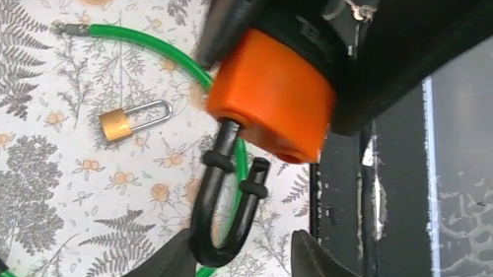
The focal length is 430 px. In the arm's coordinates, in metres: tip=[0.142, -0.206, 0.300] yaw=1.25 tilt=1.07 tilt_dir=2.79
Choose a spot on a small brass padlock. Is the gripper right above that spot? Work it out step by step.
Small brass padlock: pixel (116, 126)
Going straight down, the gripper lands at: (244, 236)
Offset right in the picture ≈ -0.120 m
Offset up in the picture ≈ 0.129 m
Picture right, in the arm's axes = (cos(yaw), sin(yaw)) = (cos(1.25), sin(1.25)) = (0.315, 0.949)
Picture up, in the arm's axes = (-sin(yaw), cos(yaw)) = (-0.949, 0.315)
Move = offset right × picture right + offset up × picture up = -0.120 × (0.315, 0.949) + 0.129 × (-0.949, 0.315) = (-0.160, -0.073) m
New position = tip + move = (0.142, -0.206) + (-0.160, -0.073) = (-0.018, -0.279) m
Distance to move = √((-0.160)² + (-0.073)²) = 0.176 m
Lined up (within 0.02 m)? 0.176 ≥ 0.02, so no
